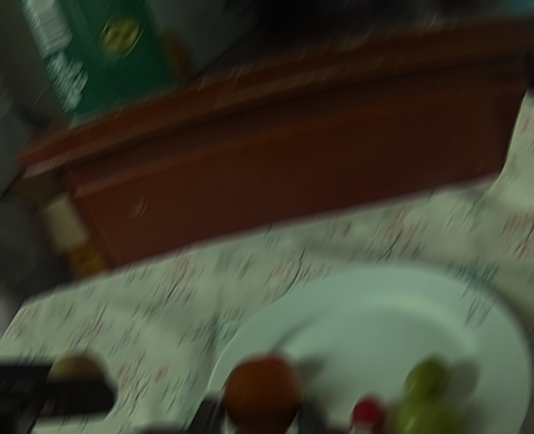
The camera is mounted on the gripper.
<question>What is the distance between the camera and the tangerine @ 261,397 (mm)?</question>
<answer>131</answer>
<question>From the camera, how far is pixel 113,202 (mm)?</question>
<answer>451</answer>
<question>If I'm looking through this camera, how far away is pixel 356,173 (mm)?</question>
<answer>419</answer>
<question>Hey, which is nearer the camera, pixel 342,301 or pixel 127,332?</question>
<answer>pixel 342,301</answer>
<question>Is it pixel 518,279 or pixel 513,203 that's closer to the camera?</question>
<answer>pixel 518,279</answer>
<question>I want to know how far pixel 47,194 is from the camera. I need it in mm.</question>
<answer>654</answer>
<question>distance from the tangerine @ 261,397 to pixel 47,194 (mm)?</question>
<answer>620</answer>
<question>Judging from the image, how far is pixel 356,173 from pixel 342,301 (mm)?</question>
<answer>126</answer>
